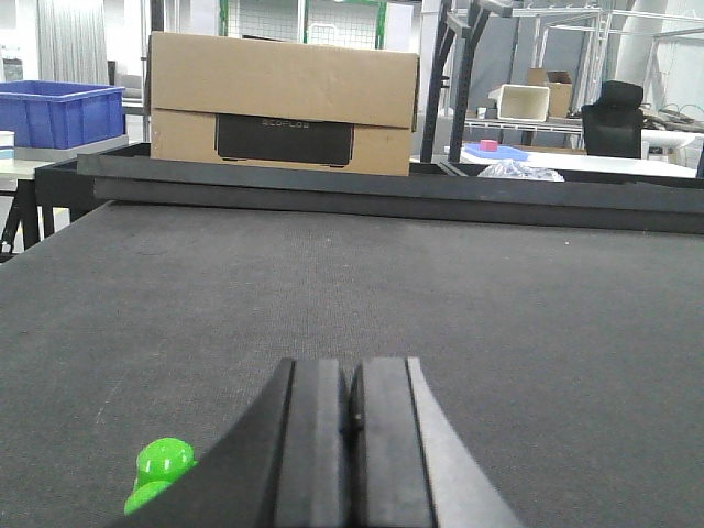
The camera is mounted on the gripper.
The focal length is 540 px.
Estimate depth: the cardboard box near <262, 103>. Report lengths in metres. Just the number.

0.94

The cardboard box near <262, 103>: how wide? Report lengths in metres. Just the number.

0.21

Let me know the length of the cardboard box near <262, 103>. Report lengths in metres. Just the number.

0.45

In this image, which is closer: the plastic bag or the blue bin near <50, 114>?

blue bin

